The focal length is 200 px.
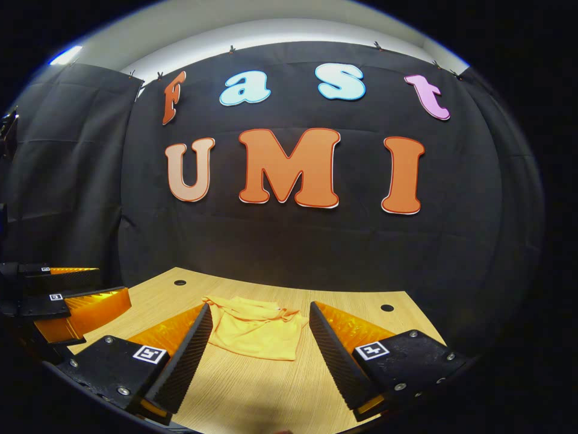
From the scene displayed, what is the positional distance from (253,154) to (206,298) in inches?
22.33

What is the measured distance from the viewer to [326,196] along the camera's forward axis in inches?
23.25

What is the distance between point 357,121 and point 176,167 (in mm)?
712

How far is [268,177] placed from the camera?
0.61 m

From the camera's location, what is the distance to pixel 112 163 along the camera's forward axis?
1.917 feet

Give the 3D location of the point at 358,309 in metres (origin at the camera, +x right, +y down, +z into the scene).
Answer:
(0.231, 0.319, 0.512)

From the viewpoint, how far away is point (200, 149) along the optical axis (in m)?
0.64

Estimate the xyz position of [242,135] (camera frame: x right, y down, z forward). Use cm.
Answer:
(-15.1, -32.5, 60.3)

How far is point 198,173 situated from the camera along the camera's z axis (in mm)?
660

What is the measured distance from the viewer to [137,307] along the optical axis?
1.258ft

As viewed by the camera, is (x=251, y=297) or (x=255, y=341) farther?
(x=251, y=297)

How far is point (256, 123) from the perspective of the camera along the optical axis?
0.59m

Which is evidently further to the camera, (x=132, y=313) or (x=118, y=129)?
(x=118, y=129)

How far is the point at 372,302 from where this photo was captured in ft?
1.81

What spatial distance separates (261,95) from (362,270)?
2.583ft

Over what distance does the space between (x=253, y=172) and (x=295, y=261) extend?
37.4 cm

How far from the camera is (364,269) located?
617 mm

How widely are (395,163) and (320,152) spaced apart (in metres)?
0.25

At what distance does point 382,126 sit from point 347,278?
23.00 inches

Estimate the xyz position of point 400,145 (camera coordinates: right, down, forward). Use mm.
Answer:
(369, -254, 504)
